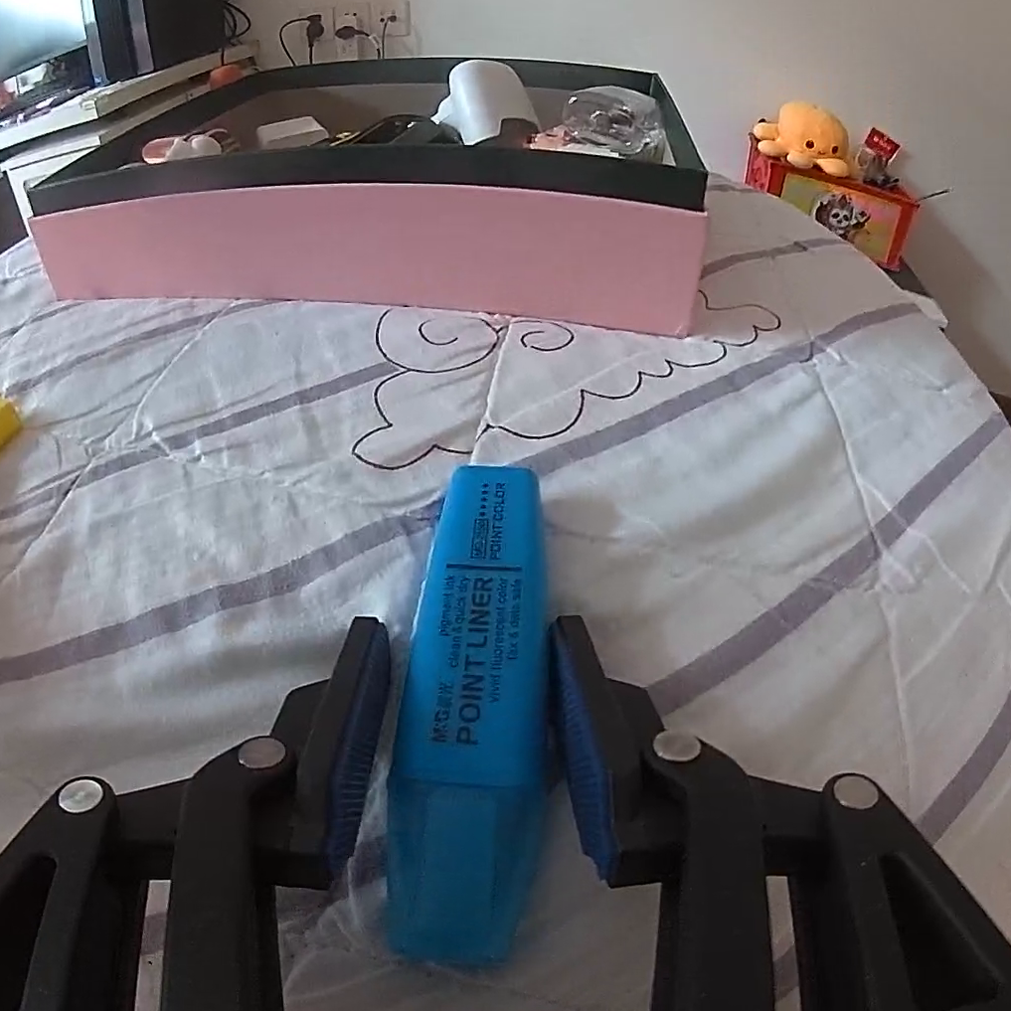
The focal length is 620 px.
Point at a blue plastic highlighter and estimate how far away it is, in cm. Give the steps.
Location: (474, 620)
Opposite edges: (398, 705), (549, 726)
Size in pixels = √((549 - 398)² + (726 - 705)²) = 152 px
Physical size ≈ 2.6 cm
Depth = focal length × physical size / size in pixels = 620 × 2.6 / 152 = 10.6 cm
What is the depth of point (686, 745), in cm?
7.5
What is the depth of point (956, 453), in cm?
15.1
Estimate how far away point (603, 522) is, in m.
0.139
